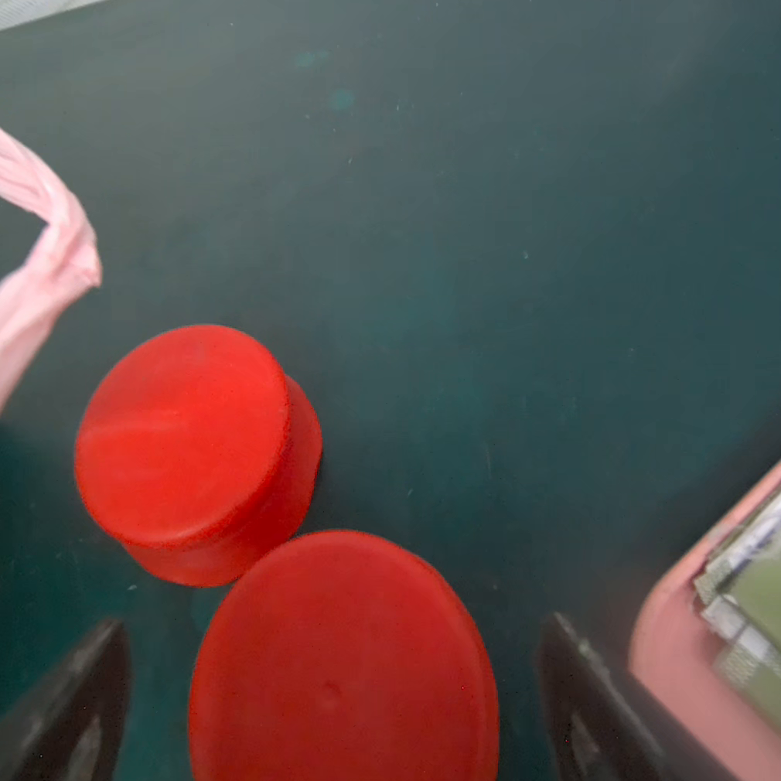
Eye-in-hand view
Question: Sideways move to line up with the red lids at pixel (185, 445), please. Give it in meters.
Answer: 0.038 meters to the left

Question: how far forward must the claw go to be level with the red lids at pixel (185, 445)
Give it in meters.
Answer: 0.049 meters

